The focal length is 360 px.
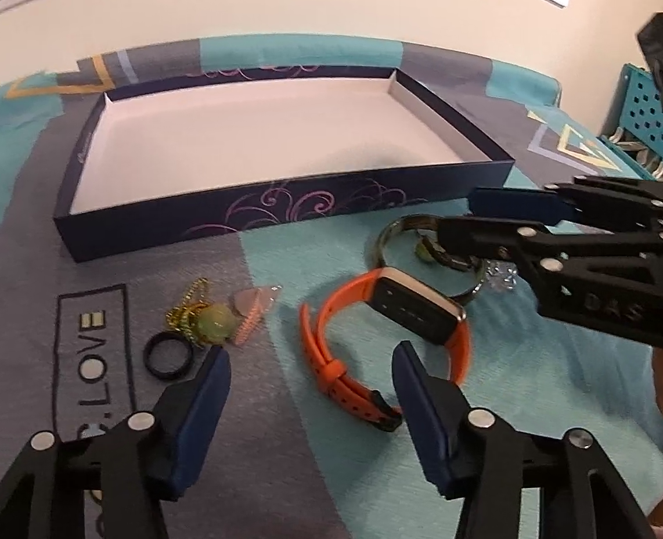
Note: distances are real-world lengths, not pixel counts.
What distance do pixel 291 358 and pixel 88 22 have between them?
40.2 cm

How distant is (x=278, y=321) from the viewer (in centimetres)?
15.6

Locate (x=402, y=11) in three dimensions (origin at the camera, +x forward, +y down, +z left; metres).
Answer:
(0.370, -0.333, -0.098)

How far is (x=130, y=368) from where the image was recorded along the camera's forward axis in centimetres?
12.8

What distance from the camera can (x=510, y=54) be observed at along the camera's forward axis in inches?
18.05

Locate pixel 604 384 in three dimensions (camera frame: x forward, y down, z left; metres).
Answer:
(0.150, 0.065, -0.154)

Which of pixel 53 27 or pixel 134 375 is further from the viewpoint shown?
pixel 53 27

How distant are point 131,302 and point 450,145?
273 mm

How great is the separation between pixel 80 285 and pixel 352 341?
0.138 m

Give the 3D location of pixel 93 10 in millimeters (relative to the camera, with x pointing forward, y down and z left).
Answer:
(241, -277, 250)

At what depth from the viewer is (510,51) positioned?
45.5cm

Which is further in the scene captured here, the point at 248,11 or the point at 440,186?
the point at 248,11

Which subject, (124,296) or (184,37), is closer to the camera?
(124,296)

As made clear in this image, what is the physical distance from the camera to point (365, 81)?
13.11 inches

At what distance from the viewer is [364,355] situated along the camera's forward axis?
0.493 feet

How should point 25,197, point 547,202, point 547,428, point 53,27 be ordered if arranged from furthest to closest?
1. point 53,27
2. point 25,197
3. point 547,202
4. point 547,428

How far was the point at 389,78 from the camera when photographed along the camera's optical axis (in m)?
0.339

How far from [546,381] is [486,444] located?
0.114 meters

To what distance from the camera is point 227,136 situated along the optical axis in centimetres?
25.0

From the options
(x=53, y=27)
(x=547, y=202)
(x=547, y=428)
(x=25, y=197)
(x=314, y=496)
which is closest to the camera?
(x=314, y=496)

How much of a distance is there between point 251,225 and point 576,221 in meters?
0.172

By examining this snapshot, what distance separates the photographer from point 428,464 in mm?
75

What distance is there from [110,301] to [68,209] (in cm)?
6.0
